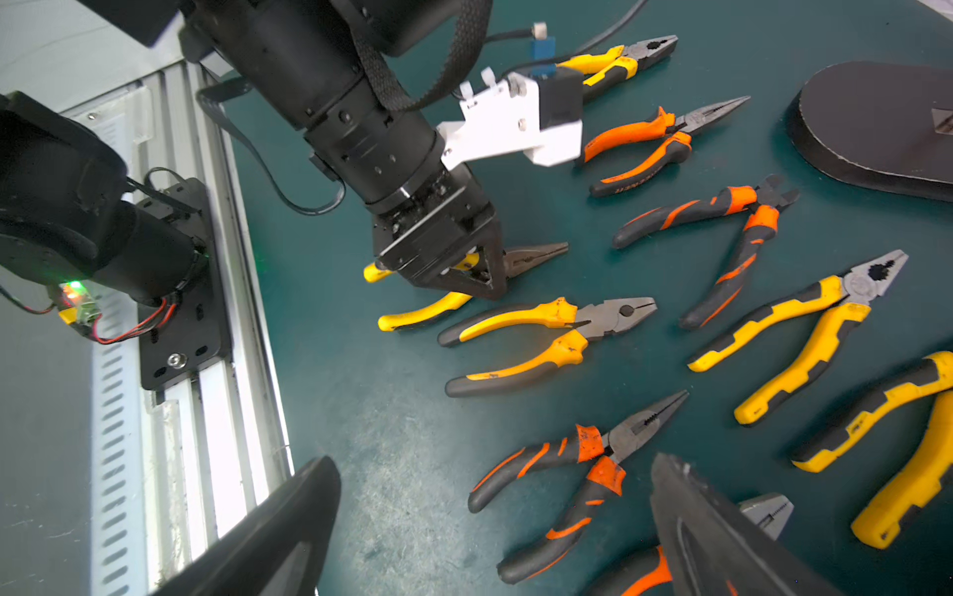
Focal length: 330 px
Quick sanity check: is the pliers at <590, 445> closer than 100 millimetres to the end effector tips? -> no
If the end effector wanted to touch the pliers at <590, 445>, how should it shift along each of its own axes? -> right 71 millimetres; down 101 millimetres; forward 98 millimetres
